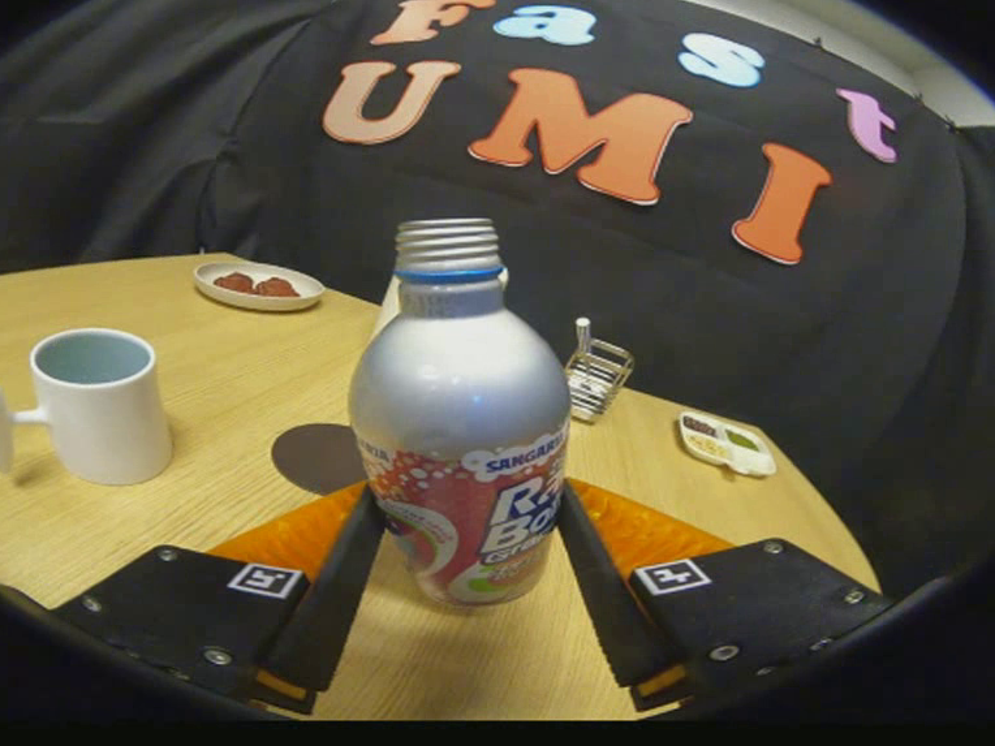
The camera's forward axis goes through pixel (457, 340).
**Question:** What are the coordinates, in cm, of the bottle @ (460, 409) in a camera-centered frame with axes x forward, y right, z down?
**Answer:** [9.8, 0.0, 1.8]

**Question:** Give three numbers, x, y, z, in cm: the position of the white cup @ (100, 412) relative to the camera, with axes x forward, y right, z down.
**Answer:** [13.9, -16.2, 3.7]

